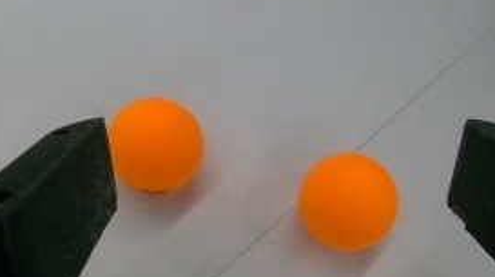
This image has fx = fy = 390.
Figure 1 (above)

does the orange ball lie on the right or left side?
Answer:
right
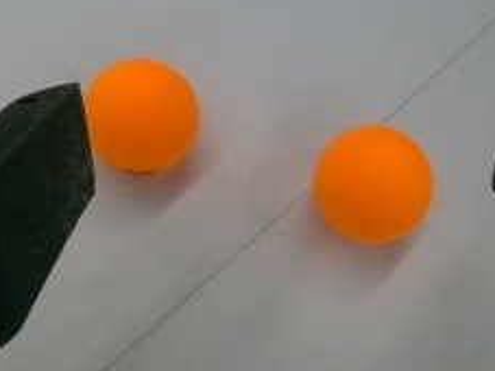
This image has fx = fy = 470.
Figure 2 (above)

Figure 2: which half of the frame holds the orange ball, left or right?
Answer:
right
